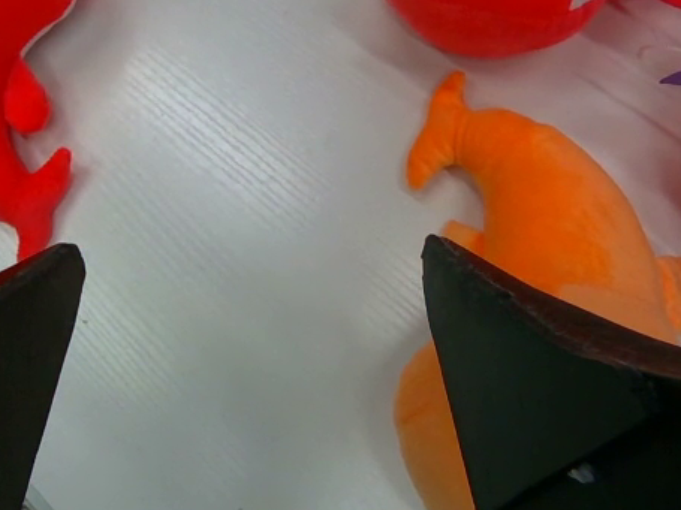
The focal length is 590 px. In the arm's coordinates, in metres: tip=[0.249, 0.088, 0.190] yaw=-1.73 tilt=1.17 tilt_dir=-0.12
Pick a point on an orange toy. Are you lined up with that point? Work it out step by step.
Orange toy: at (562, 229)
Where the gripper would land if lowered vertically: (295, 307)
Gap right in the image ≈ 0.115 m
Gap up in the image ≈ 0.023 m
Image right, in the arm's axes = (cos(yaw), sin(yaw)) = (cos(-1.73), sin(-1.73)) = (-0.159, -0.987)
Image up, in the arm's axes = (-sin(yaw), cos(yaw)) = (0.987, -0.159)
Move = gap right × image right + gap up × image up = 0.115 × (-0.159, -0.987) + 0.023 × (0.987, -0.159) = (0.004, -0.117) m
Target = tip + move = (0.249, 0.088) + (0.004, -0.117) = (0.253, -0.029) m
Distance to move = √(0.004² + (-0.117)²) = 0.117 m
Lined up (within 0.02 m)? 0.117 ≥ 0.02, so no
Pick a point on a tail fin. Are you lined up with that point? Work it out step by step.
Tail fin: at (47, 187)
Where the gripper would land if lowered vertically: (295, 307)
Gap right in the image ≈ -0.135 m
Gap up in the image ≈ 0.065 m
Image right, in the arm's axes = (cos(yaw), sin(yaw)) = (cos(-1.73), sin(-1.73)) = (-0.159, -0.987)
Image up, in the arm's axes = (-sin(yaw), cos(yaw)) = (0.987, -0.159)
Move = gap right × image right + gap up × image up = -0.135 × (-0.159, -0.987) + 0.065 × (0.987, -0.159) = (0.086, 0.123) m
Target = tip + move = (0.249, 0.088) + (0.086, 0.123) = (0.335, 0.211) m
Distance to move = √(0.086² + 0.123²) = 0.150 m
Lined up (within 0.02 m)? 0.150 ≥ 0.02, so no
